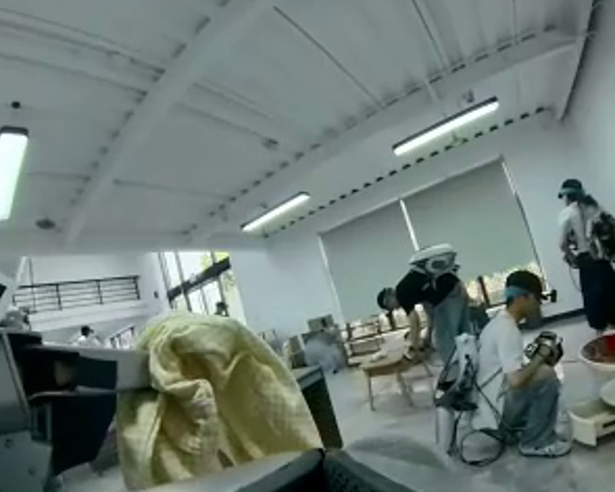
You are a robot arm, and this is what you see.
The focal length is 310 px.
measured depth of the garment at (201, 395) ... 0.6 feet.
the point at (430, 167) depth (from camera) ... 14.4 feet.
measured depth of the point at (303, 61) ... 7.6 feet.
